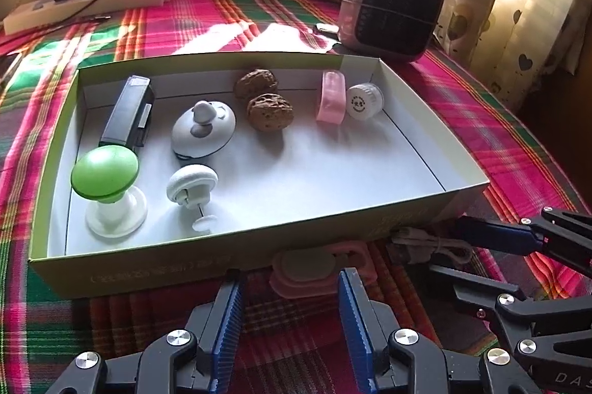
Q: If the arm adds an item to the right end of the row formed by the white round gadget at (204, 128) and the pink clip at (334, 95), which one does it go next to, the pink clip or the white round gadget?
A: the pink clip
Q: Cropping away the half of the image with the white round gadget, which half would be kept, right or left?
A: right
